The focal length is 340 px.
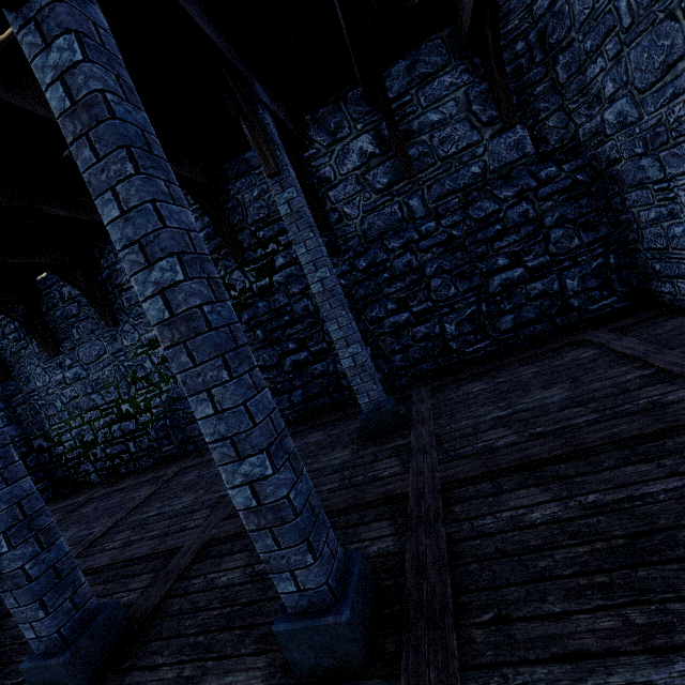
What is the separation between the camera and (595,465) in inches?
114

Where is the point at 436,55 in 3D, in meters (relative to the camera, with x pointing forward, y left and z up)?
(6.33, -1.73, 5.31)

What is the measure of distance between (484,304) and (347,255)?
2.94 metres

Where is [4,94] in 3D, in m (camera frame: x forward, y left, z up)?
(3.65, 3.60, 2.64)

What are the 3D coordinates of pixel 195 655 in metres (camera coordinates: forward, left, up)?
(2.68, 1.15, -2.45)

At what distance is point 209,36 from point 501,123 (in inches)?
201

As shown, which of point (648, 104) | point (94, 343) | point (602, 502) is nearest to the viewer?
point (602, 502)

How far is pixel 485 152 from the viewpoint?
6461 mm

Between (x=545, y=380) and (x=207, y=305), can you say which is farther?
(x=545, y=380)

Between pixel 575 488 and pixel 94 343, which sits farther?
pixel 94 343

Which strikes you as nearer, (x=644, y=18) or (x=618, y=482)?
(x=618, y=482)

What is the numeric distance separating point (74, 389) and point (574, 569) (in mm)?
11965

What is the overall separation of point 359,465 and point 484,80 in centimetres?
704

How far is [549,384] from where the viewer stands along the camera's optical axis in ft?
15.2

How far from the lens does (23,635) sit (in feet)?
12.9

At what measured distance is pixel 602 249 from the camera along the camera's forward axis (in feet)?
19.6

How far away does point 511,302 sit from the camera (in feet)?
21.0

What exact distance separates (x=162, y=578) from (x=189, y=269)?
379 cm

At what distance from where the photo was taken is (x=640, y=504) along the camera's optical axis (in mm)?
2393

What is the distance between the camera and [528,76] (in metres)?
6.15

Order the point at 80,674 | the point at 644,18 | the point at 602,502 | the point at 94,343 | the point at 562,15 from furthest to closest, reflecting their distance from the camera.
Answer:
the point at 94,343, the point at 562,15, the point at 644,18, the point at 80,674, the point at 602,502

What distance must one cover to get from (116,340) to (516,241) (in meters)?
9.90

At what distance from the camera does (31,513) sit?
9.41 feet
